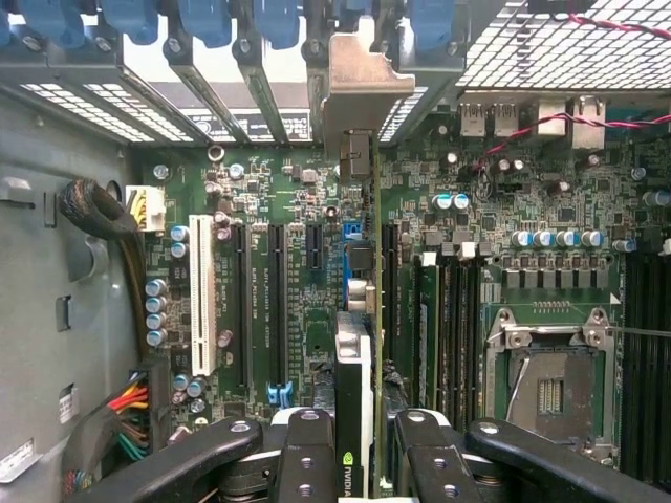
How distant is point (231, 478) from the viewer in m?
0.091

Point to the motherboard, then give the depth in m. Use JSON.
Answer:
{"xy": [261, 209], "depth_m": 0.231}

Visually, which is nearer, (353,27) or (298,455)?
(298,455)

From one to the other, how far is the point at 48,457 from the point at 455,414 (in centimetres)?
19.6

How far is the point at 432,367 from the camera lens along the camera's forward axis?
215 millimetres

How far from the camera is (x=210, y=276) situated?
22.5cm

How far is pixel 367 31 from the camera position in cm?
11.9

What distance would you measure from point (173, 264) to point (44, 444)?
10.1cm

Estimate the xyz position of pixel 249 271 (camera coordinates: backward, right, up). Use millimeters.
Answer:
(-229, -47, -9)

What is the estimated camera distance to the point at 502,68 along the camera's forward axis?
17.1cm

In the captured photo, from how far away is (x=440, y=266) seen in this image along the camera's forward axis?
0.724 feet

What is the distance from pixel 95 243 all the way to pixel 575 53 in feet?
0.704

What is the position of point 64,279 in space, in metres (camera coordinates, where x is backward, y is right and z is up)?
(-0.172, -0.114, -0.010)

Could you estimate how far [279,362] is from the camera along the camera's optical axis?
23.1 cm

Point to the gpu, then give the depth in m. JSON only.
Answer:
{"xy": [353, 367], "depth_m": 0.123}

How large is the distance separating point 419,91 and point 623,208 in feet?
0.557

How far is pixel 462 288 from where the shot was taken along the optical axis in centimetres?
23.1

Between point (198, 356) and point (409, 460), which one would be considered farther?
point (198, 356)

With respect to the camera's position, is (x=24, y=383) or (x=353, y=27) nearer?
(x=353, y=27)
